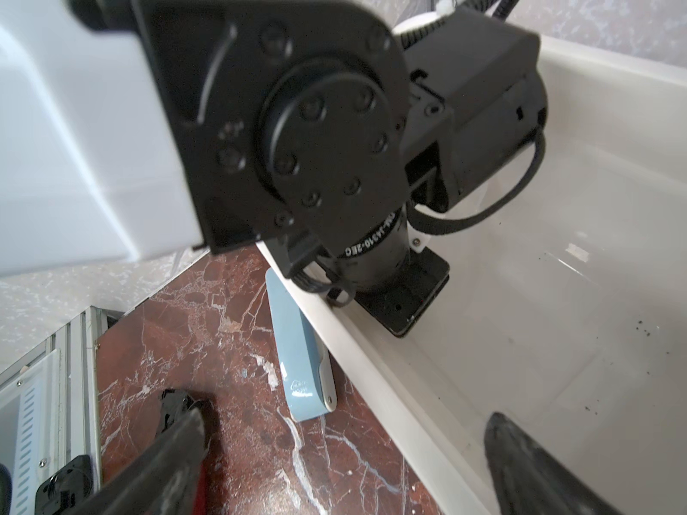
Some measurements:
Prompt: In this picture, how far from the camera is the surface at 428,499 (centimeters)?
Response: 24.7cm

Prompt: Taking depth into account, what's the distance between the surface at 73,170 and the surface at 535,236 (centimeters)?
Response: 35.8cm

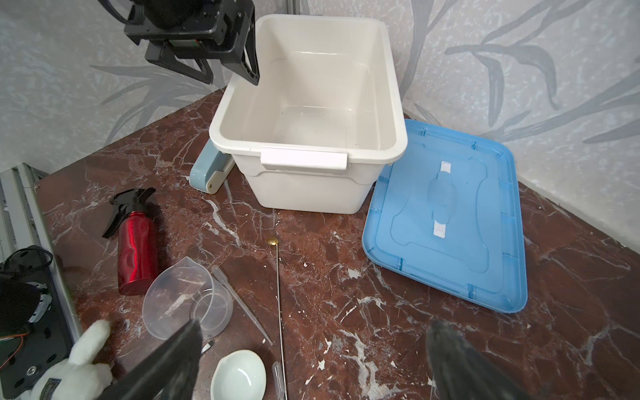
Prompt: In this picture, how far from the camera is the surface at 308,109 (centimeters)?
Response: 54.9cm

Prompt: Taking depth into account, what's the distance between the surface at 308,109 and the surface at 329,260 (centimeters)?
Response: 35.2cm

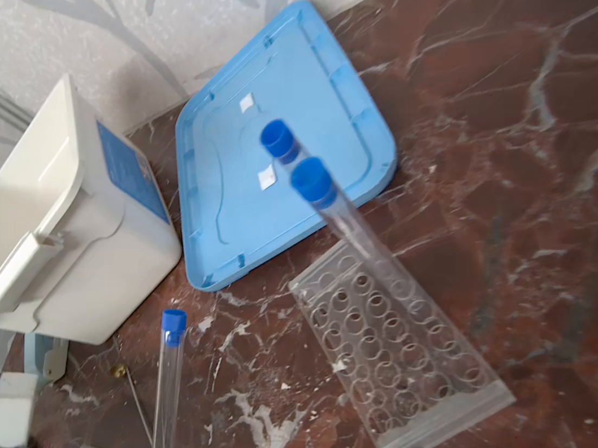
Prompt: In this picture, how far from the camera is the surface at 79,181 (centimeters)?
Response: 31.0cm

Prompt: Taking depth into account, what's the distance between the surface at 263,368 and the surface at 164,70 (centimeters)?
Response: 52.7cm

